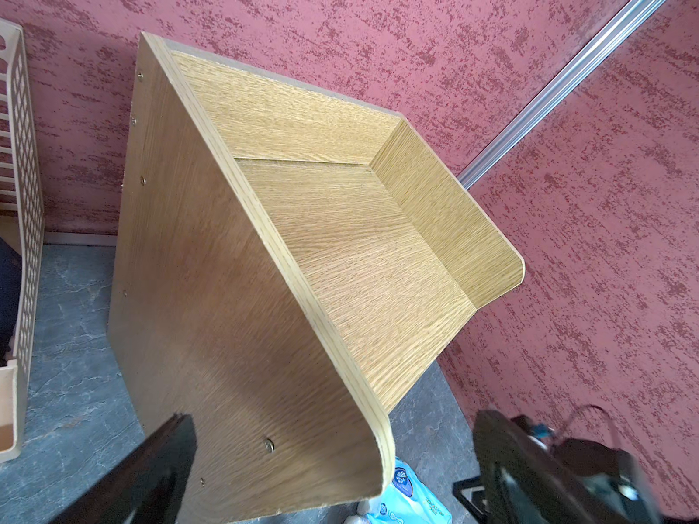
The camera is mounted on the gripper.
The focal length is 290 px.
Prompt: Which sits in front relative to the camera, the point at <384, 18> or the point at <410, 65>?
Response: the point at <384, 18>

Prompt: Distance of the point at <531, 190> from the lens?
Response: about 70.8 centimetres

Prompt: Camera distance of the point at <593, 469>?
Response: about 30.9 centimetres

